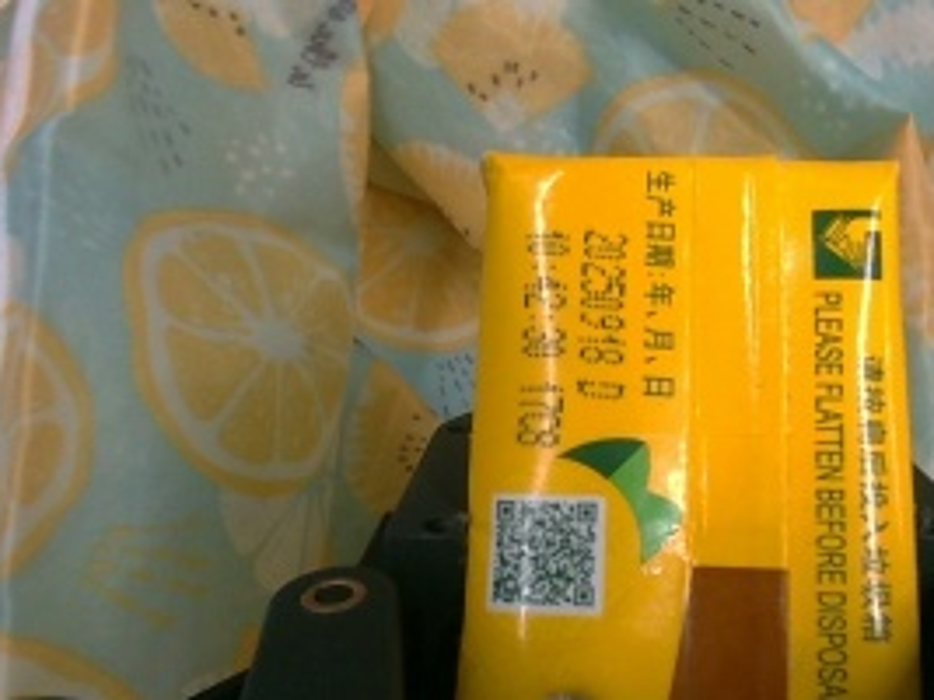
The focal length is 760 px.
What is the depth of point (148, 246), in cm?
10.6
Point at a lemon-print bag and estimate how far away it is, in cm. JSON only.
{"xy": [166, 337], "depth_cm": 10.3}
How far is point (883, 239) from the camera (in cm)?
8.0
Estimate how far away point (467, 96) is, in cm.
14.2
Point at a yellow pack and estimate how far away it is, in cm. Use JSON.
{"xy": [690, 698], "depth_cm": 7.2}
